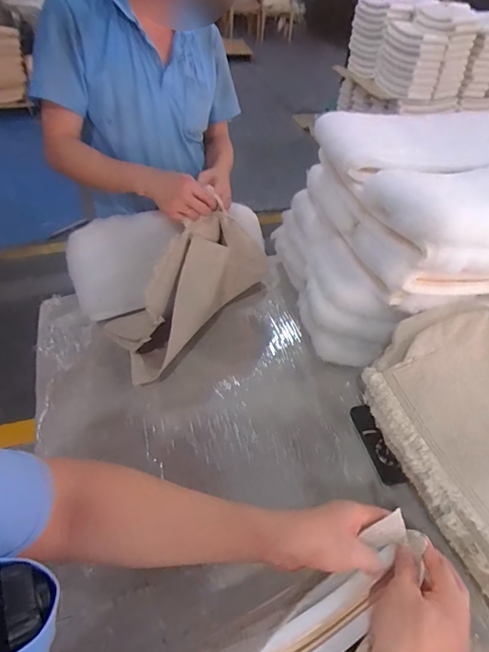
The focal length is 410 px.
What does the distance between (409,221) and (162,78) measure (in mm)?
619

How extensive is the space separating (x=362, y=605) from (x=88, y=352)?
27.80 inches

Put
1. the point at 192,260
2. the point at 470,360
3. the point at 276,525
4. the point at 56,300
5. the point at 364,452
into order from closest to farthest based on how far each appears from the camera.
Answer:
the point at 276,525 → the point at 470,360 → the point at 364,452 → the point at 192,260 → the point at 56,300

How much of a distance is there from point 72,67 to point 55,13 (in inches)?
3.76

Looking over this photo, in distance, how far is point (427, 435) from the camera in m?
0.644

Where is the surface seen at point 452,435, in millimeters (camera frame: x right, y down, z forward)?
(326, 171, 647)

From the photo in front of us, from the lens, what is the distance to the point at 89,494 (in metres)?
0.398

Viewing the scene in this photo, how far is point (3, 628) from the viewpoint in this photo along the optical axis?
26.1cm

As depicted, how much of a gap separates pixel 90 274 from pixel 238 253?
32.3 centimetres

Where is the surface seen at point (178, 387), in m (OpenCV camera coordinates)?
(-0.145, 0.135, 0.906)

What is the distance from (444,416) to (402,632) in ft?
1.180

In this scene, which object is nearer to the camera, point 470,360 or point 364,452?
point 470,360

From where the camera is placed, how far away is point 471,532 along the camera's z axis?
21.59 inches

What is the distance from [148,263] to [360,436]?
0.541m

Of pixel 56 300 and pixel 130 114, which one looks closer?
pixel 130 114

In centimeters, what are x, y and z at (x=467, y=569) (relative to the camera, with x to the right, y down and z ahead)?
(31.5, 34.4, 58.3)

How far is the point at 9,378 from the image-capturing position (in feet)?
6.202

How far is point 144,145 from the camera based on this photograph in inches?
39.49

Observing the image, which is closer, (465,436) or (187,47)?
(465,436)

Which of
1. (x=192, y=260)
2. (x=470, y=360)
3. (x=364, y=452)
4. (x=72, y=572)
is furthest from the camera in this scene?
(x=192, y=260)

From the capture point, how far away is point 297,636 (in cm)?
42.8

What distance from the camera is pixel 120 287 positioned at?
0.879m

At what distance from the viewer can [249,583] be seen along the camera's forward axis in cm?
62.3
